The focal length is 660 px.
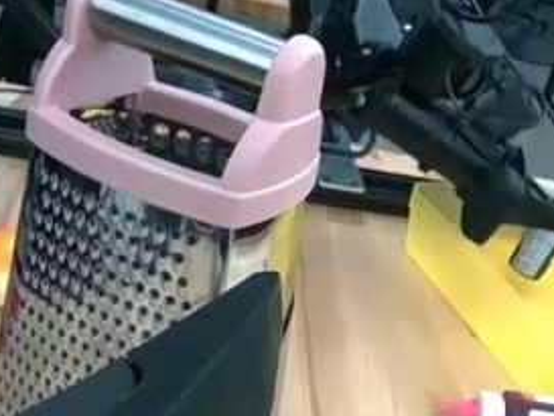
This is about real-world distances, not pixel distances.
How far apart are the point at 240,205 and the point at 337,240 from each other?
404 mm

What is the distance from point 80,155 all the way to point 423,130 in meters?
0.352

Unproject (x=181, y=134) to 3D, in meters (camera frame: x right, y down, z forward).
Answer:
(-0.045, -0.036, 0.335)

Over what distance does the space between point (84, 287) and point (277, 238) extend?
8.1 cm

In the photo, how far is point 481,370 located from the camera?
1.670 ft

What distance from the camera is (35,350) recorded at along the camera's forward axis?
0.307m

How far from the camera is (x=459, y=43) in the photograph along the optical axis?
1.655ft

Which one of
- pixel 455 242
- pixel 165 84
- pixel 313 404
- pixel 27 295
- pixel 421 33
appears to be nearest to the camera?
pixel 27 295

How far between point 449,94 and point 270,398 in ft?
1.563

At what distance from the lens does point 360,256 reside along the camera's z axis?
0.632 m

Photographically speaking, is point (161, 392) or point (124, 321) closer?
point (161, 392)

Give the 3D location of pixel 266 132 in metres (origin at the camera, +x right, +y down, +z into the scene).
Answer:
(-0.003, -0.029, 0.261)

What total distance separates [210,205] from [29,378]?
0.413ft

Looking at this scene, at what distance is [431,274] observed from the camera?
61.1 centimetres

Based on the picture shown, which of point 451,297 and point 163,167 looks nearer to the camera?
point 163,167

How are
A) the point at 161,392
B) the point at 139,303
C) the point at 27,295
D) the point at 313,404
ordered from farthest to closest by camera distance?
1. the point at 313,404
2. the point at 27,295
3. the point at 139,303
4. the point at 161,392

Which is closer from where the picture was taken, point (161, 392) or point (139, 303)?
point (161, 392)

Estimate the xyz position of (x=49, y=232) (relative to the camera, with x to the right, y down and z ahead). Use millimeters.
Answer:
(-93, 10, 297)

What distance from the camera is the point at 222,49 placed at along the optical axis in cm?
26.9

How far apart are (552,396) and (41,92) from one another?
15.97 inches

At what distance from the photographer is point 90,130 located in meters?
0.277

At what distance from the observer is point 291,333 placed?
51.5cm

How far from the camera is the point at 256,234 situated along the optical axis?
281 mm
